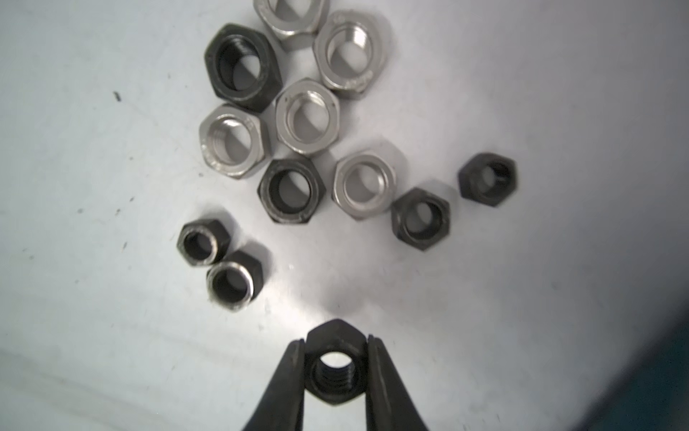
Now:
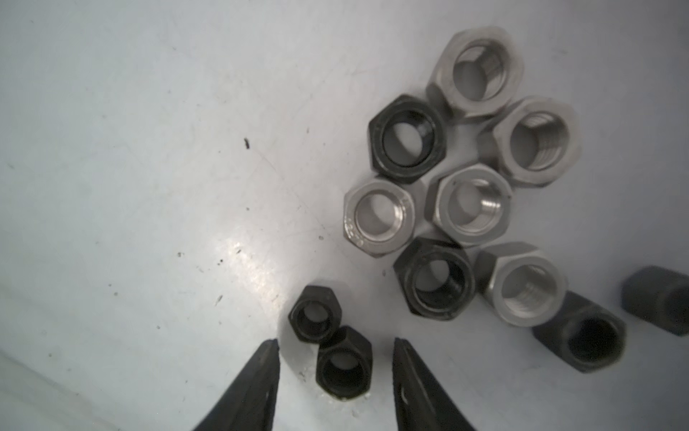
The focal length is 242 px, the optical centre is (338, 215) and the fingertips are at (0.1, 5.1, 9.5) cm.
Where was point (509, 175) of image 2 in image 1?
[330, 84]
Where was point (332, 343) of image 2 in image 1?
[218, 264]
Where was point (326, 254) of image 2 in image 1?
[208, 189]
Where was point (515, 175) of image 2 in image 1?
[334, 83]
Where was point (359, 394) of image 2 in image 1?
[246, 303]
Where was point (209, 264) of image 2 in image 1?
[108, 216]
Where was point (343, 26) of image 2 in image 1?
out of view
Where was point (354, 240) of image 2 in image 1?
[214, 166]
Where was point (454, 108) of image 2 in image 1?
[274, 29]
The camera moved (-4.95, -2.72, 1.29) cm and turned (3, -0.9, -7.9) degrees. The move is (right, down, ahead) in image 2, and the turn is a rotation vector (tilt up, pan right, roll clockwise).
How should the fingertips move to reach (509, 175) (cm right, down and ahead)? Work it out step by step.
Match in image 1: (330, 84)
Lens distortion: small
Corrected for the turn = (330, 84) rotated by (-3, 0.9, 7.9) degrees = (351, 100)
Disparity in x = 351 - 509 = -158 px
Pixels from centre = 351 - 338 = 13 px
Depth = (focal length * move right - pixels from centre * move ahead) / disparity = (242 * (-4.95) - 13 * 1.29) / (-158) = (-1197.9 - 16.77) / (-158) = -1214.67 / (-158) = 7.7 cm
Right of the camera = (x - centre x) * depth / focal length = (509 - 338) * 7.7 / 242 = 5.4 cm
Down from the camera = (y - centre y) * depth / focal length = (175 - 215) * 7.7 / 242 = -1.3 cm
From the fingertips = (right, down, depth) - fingertips = (5.4, -1.3, 7.7) - (0.1, 5.1, 9.5) = (5.3, -6.4, -1.8) cm
Would closing now pinch that exact spot? no
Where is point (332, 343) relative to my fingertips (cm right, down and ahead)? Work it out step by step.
Match in image 1: (218, 264)
Lens distortion: small
Corrected for the turn = (218, 264) rotated by (-3, 0.9, 7.9) degrees = (215, 260)
Disparity in x = 215 - 332 = -117 px
Pixels from centre = 215 - 338 = -123 px
Depth = (focal length * move right - pixels from centre * move ahead) / disparity = (242 * (-4.95) - (-123) * 1.29) / (-117) = (-1197.9 - (-158.67)) / (-117) = -1039.23 / (-117) = 8.9 cm
Right of the camera: about -0.2 cm
Down from the camera: about 4.4 cm
From the fingertips = (right, down, depth) - fingertips = (-0.2, 4.4, 8.9) - (0.1, 5.1, 9.5) = (-0.3, -0.7, -0.6) cm
Would closing now pinch that exact spot? yes
